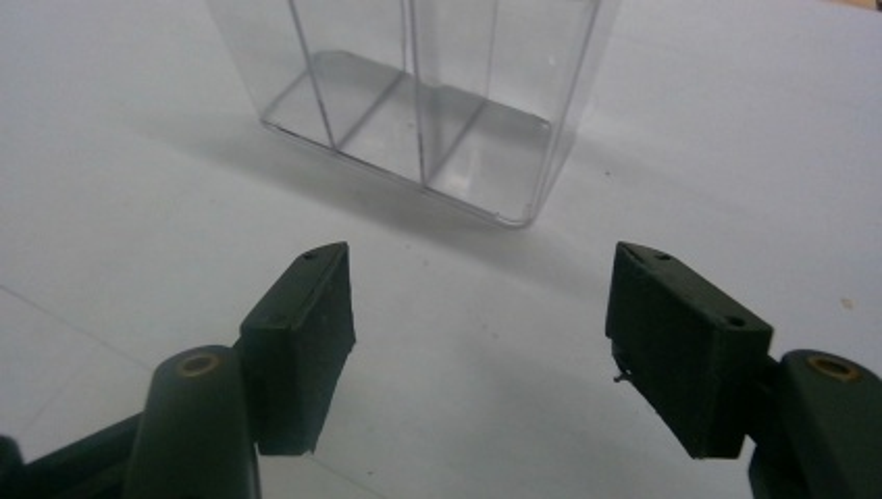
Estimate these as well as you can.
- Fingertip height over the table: 4.0 cm.
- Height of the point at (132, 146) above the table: 0.0 cm.
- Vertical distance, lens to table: 13.9 cm.
